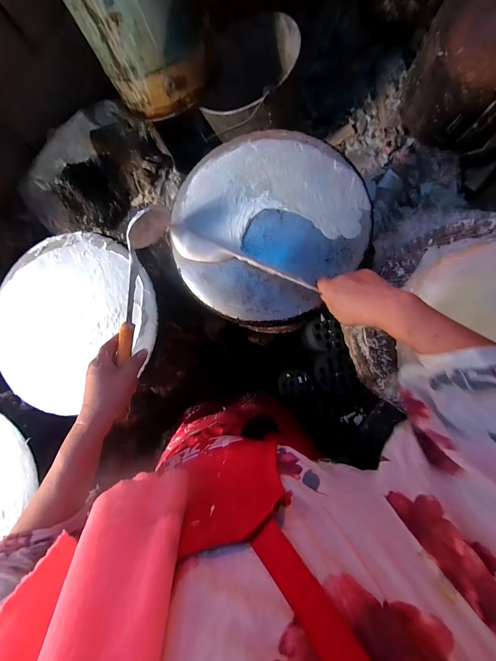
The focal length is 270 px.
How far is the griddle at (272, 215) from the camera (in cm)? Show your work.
Endpoints: (171, 221), (373, 221)
Real size ≈ 38.7 cm
Size in the image = 373 - 171 = 202 px
Depth = focal length * real size / size in the image = 270 * 38.7 / 202 = 51.7 cm
